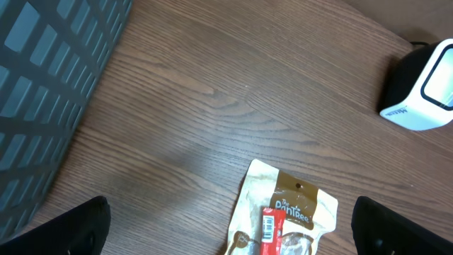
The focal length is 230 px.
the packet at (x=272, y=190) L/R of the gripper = right
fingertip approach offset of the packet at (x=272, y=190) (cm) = 18.2
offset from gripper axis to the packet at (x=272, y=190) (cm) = right 6.4, down 14.9
